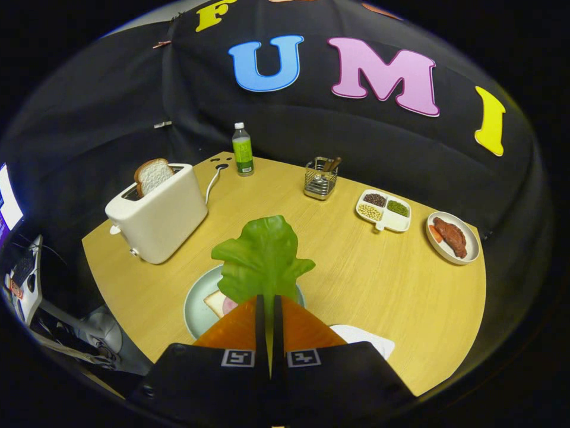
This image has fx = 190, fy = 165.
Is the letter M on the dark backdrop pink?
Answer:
Yes, it is pink.
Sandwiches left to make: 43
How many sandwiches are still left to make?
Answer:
43 sandwiches
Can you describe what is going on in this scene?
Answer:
A gripper is holding a green lettuce leaf above a plate with a slice of bread on a light wooden table. Around it are a toaster with bread in it, a bottle, a wire basket, a divided dish and a dish of reddish-brown food. Behind the table hangs dark cloth with large colorful letters on it.
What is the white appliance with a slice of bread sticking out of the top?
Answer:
It is a toaster.
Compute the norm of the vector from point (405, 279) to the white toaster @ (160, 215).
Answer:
20 in
